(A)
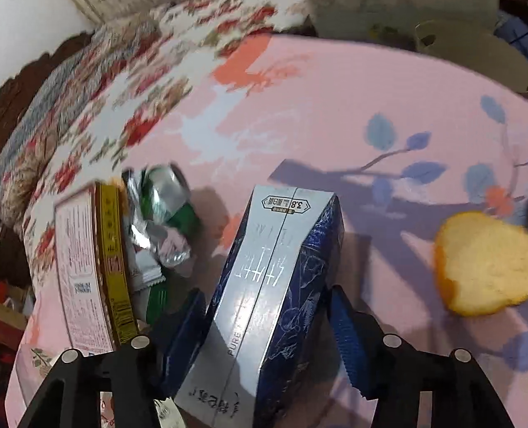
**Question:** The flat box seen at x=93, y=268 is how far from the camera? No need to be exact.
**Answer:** 12 centimetres

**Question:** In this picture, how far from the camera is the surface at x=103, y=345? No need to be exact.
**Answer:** 11 centimetres

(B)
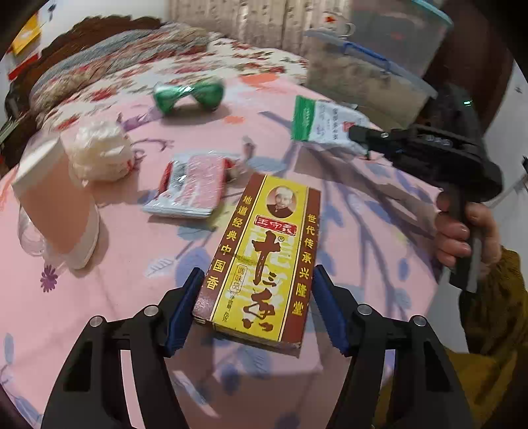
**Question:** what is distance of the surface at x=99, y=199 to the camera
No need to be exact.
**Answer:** 15 centimetres

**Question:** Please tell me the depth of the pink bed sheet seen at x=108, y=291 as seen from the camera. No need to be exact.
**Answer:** 11 centimetres

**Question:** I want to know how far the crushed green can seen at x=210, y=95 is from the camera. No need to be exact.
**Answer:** 24 centimetres

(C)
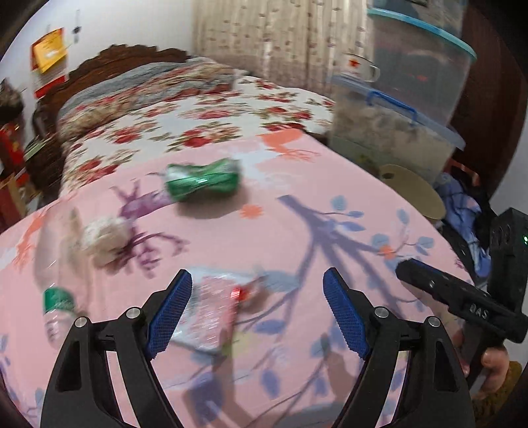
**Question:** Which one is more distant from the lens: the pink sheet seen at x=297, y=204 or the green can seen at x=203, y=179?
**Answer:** the pink sheet

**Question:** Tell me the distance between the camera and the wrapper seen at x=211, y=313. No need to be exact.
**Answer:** 17 centimetres

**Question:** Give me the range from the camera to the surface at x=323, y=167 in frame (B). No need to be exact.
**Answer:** 23 centimetres

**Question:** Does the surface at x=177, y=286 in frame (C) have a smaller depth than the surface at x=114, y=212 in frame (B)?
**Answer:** yes

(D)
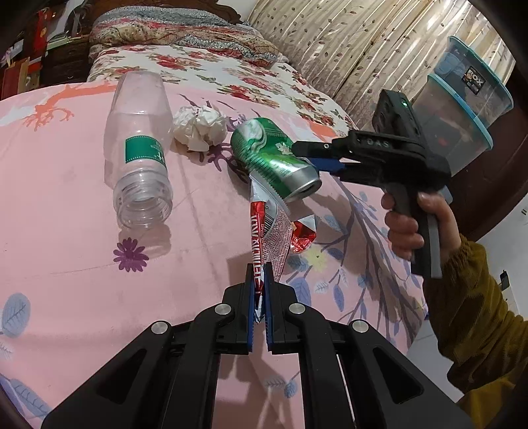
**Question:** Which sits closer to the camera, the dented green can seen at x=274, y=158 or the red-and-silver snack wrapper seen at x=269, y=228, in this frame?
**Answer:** the red-and-silver snack wrapper

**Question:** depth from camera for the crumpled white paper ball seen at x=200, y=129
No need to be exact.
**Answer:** 19 centimetres

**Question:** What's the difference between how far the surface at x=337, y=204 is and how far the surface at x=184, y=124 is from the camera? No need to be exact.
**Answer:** 12 centimetres

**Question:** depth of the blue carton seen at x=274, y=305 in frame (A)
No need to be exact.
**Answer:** 10 centimetres

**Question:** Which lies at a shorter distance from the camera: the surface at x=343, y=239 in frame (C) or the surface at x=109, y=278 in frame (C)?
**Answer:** the surface at x=109, y=278 in frame (C)

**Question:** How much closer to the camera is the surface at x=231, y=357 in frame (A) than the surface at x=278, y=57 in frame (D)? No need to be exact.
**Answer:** 113 centimetres

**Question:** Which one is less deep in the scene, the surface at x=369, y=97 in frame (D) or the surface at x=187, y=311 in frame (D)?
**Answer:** the surface at x=187, y=311 in frame (D)

